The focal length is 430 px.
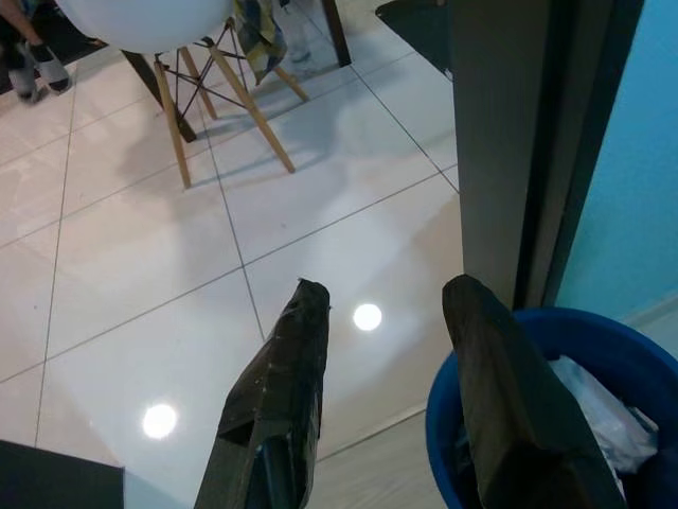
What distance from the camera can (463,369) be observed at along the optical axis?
0.296 feet

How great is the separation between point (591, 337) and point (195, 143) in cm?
125.4

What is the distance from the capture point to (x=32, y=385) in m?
0.999

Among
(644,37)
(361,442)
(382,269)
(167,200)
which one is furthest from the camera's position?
(167,200)

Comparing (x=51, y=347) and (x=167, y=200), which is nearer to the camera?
(x=51, y=347)

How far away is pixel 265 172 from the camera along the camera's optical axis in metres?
1.238

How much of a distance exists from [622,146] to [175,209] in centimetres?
113.4

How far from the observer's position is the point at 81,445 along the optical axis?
0.885 metres

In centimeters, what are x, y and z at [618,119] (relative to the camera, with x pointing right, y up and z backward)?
(21.0, 10.3, -33.1)

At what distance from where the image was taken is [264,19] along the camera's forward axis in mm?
944

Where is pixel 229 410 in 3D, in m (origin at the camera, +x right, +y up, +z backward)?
(-0.019, -0.026, -0.071)

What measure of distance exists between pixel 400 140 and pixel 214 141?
23.81 inches

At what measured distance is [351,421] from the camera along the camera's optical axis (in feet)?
2.606

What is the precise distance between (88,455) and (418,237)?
0.829m

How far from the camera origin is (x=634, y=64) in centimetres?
29.3

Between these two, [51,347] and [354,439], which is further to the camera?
[51,347]

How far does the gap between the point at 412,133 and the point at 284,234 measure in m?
0.451

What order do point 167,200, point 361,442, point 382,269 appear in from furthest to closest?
point 167,200
point 382,269
point 361,442

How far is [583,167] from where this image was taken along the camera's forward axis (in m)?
0.365

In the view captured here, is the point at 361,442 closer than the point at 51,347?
Yes

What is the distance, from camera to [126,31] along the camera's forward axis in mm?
915

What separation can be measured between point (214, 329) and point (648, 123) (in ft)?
2.864

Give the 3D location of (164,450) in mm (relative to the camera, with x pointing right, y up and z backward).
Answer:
(-353, -388, -845)
